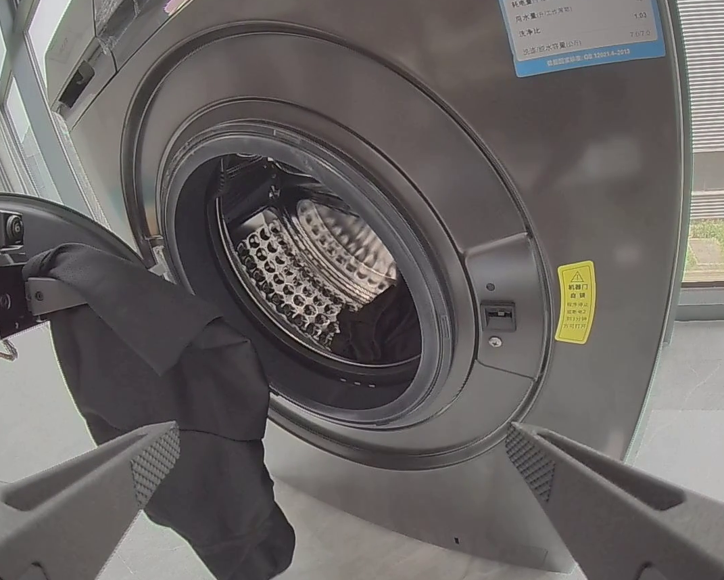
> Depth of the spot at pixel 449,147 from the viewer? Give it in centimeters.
16.9 centimeters
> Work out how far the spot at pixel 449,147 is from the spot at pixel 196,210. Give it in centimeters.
28.9 centimeters
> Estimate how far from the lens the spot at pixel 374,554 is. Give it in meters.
0.501 meters
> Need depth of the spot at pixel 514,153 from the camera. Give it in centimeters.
15.4 centimeters
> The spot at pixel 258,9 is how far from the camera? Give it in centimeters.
15.9 centimeters
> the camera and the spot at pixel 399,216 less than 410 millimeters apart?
yes
